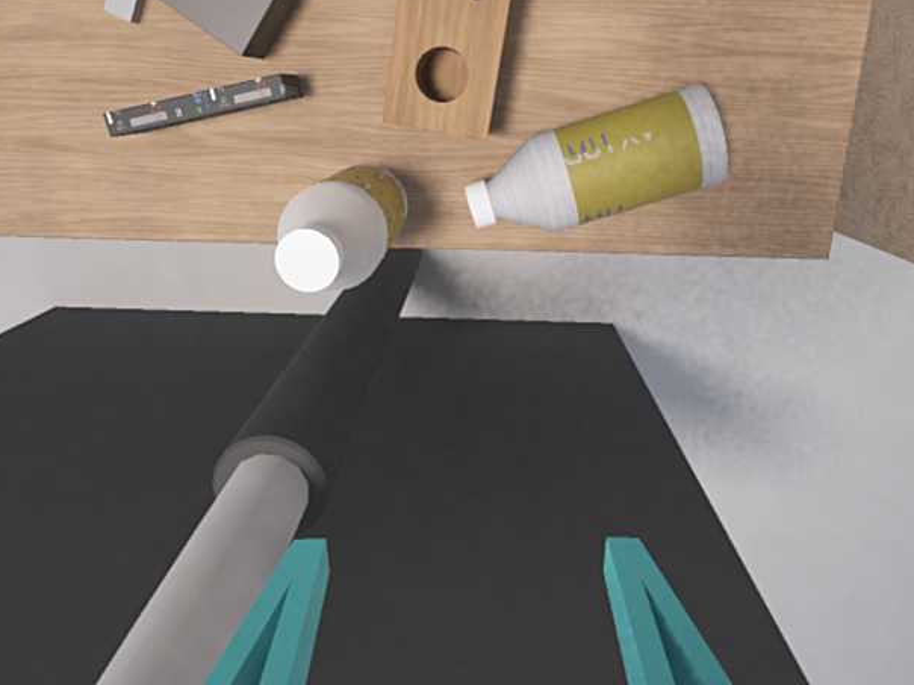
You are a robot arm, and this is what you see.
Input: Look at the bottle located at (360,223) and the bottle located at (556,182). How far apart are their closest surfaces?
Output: 0.044 m
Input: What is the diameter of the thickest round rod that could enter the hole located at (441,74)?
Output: 0.032 m
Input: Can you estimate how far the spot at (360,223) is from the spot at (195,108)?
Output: 0.160 m
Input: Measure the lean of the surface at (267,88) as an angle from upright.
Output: 90 degrees
